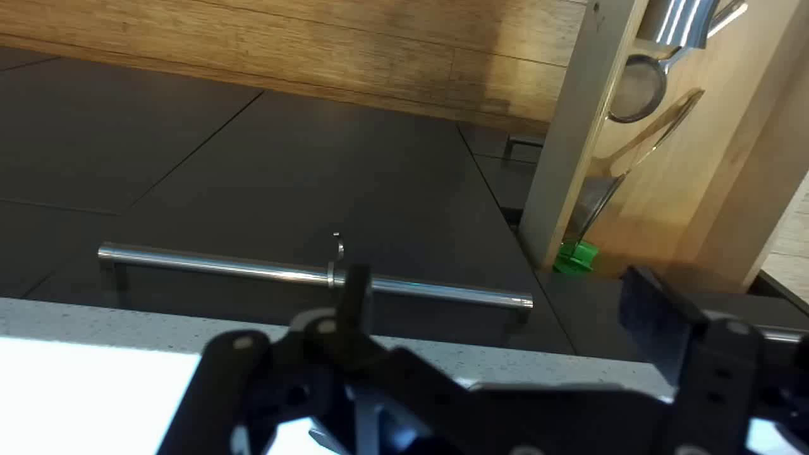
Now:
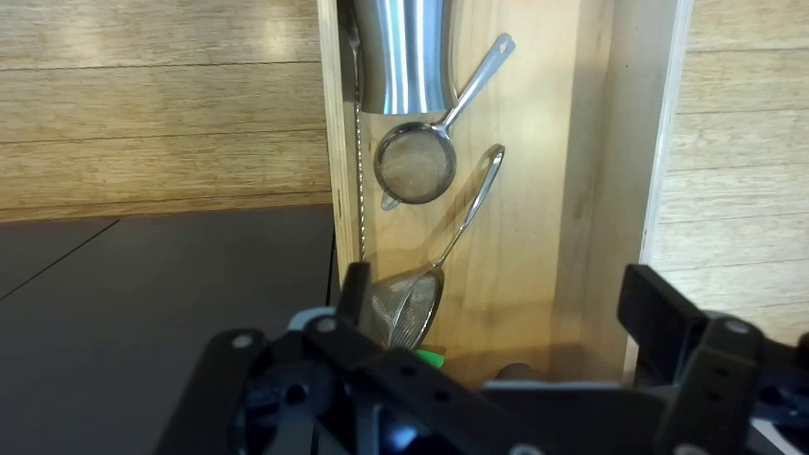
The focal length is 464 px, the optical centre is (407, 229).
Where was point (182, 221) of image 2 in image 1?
[320, 104]
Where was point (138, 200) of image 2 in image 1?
[271, 76]
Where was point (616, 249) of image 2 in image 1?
[766, 191]
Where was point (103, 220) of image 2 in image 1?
[246, 88]
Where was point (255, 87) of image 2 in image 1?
out of view
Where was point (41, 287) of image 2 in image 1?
[239, 132]
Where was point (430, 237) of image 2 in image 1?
[617, 153]
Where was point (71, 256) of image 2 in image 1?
[243, 113]
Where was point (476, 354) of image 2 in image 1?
[612, 256]
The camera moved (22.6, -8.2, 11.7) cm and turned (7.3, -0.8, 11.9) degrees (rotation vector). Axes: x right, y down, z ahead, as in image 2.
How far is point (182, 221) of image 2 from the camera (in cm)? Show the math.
Same point in image 1: (320, 104)
Lens distortion: small
With the camera's turn undone = (320, 104) rotated by (-7.3, 0.8, -11.9) degrees = (311, 185)
Parallax in x = 311 - 182 = 129 px
Pixels from centre = 311 - 407 = -96 px
Depth = (focal length · move right - pixels from centre · move ahead) / parallax = (464 · 22.6 - (-96) · 11.7) / 129 = (10486.4 - (-1123.2)) / 129 = 11609.6 / 129 = 90.0 cm
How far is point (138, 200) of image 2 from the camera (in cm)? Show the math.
Same point in image 1: (271, 76)
Lens distortion: small
With the camera's turn undone = (271, 76) rotated by (-7.3, 0.8, -11.9) degrees = (260, 169)
Parallax in x = 260 - 138 = 122 px
Pixels from centre = 260 - 407 = -147 px
Depth = (focal length · move right - pixels from centre · move ahead) / parallax = (464 · 22.6 - (-147) · 11.7) / 122 = (10486.4 - (-1719.9)) / 122 = 12206.3 / 122 = 100.1 cm
